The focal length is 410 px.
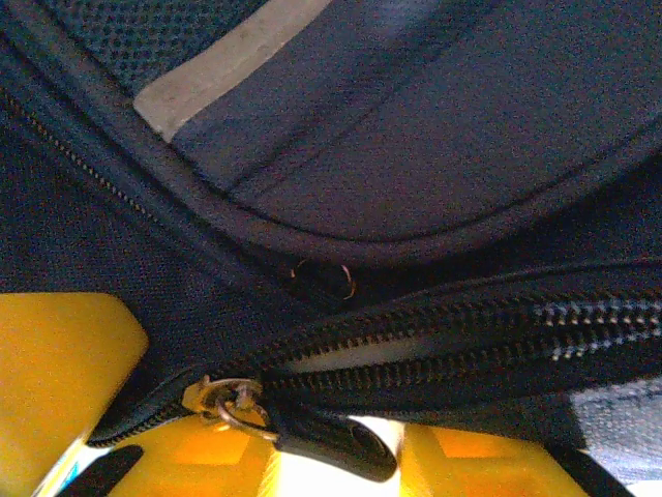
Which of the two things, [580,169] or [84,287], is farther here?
[84,287]

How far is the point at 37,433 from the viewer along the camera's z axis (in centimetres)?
6.0

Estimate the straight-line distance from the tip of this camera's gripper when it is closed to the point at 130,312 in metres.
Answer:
0.05

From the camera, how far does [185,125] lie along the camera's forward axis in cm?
7.5

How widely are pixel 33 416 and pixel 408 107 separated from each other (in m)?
0.08

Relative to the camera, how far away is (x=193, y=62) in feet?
0.24

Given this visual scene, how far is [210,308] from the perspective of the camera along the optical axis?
0.300 feet

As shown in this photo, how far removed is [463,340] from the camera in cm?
6.2

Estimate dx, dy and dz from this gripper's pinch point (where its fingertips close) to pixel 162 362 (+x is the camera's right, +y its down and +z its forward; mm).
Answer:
(-41, -9, 1)

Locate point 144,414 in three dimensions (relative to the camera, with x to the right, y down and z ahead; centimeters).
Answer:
(-3.5, 3.1, 7.7)

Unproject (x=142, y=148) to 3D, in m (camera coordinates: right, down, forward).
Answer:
(-0.037, -0.020, 0.079)

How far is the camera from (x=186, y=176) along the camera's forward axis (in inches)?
3.11

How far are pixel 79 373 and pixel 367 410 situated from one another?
51mm

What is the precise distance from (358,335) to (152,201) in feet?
0.17

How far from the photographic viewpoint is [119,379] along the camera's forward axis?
0.08 metres

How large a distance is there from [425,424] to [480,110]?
58mm

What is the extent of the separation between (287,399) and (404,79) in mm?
63

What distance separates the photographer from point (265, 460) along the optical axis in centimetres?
6.2

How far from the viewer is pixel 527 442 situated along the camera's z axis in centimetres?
6.3

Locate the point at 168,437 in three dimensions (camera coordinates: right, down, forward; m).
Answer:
(-0.027, 0.030, 0.067)

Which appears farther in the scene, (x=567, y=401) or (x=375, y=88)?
(x=375, y=88)

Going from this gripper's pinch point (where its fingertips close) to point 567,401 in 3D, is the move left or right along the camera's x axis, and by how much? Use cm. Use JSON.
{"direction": "right", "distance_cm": 3.2}

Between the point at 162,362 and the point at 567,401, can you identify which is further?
the point at 162,362
